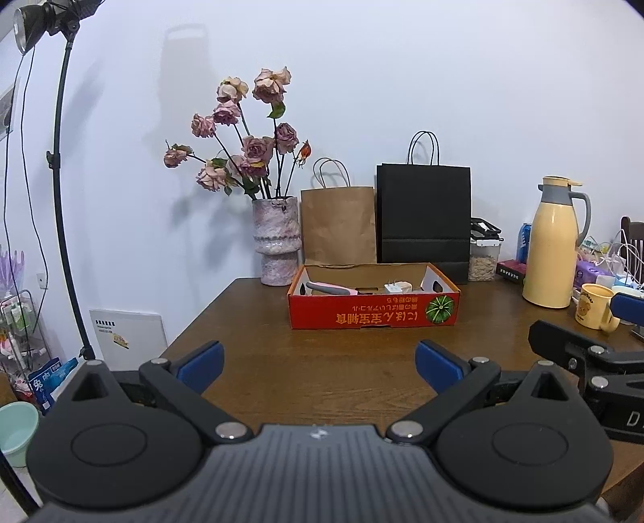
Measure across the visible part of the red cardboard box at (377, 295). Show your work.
Physical size ≈ 32.3 cm
Opposite edges: (287, 297), (459, 294)
Apparent size = √((459 - 287)² + (297 - 294)²) = 172 px
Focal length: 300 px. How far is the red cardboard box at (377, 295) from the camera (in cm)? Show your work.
Distance = focal length · physical size / apparent size = 300 · 32.3 / 172 = 56.3 cm
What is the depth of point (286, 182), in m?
0.85
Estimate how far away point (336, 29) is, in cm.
70.9
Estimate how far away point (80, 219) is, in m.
0.93
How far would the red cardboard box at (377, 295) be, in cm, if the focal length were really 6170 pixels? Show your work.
Distance = focal length · physical size / apparent size = 6170 · 32.3 / 172 = 1158.7 cm
